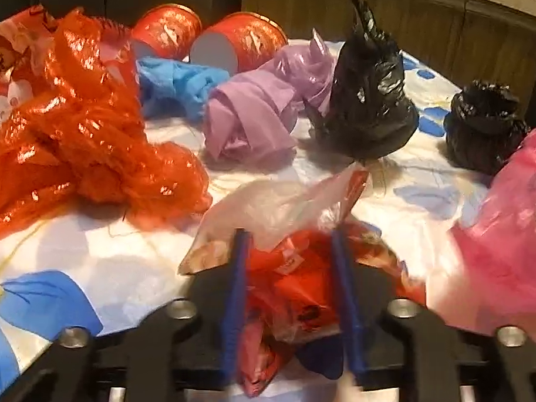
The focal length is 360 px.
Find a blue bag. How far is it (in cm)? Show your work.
Pixel: (176, 84)
Edges: (174, 117), (184, 62)
Size in pixels = sqrt((184 - 174)^2 + (117 - 62)^2) = 56 px
Real size ≈ 4.0 cm
Distance = focal length * real size / size in pixels = 360 * 4.0 / 56 = 25.7 cm
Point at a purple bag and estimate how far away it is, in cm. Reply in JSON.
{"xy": [258, 111], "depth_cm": 20.6}
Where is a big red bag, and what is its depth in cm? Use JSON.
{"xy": [82, 134], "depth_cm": 14.4}
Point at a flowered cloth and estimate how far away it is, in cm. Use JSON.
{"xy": [0, 316], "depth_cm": 9.9}
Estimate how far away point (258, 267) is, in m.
0.102
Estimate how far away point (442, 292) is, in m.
0.156
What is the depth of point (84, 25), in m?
0.168
